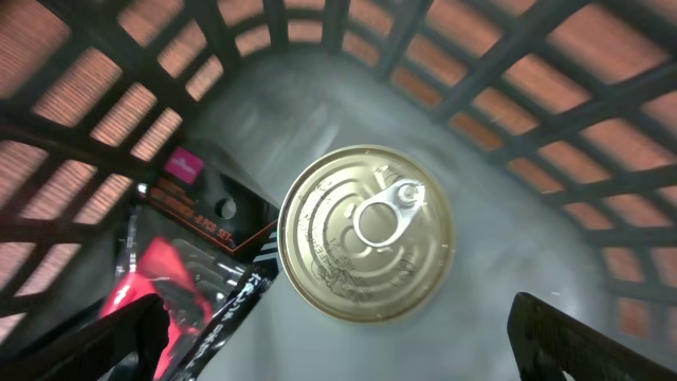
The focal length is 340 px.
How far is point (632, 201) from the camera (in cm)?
13.4
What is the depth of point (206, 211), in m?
0.168
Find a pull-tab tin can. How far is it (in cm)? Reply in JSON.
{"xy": [365, 231], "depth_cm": 17.8}
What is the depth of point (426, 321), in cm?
17.8
